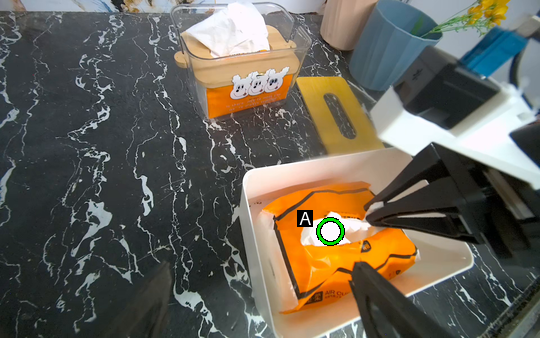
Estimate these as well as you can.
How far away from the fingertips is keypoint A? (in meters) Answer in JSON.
{"estimate_m": 0.090}

